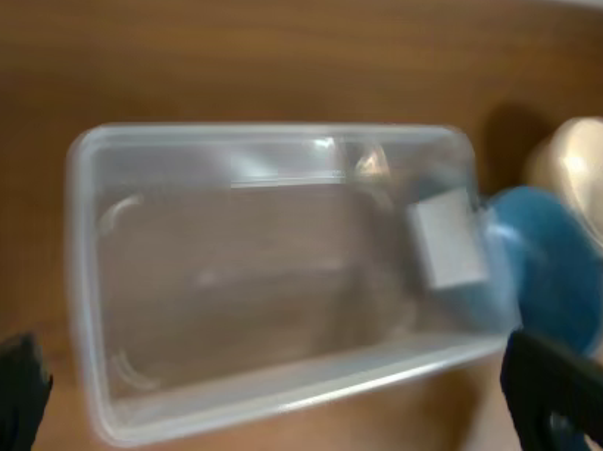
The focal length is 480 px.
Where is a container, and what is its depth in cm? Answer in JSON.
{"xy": [259, 309], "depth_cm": 40.0}
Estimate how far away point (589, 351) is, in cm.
44.2
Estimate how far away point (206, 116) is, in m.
0.441
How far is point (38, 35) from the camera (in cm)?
40.4
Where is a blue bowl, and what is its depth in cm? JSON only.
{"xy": [561, 272], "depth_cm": 51.1}
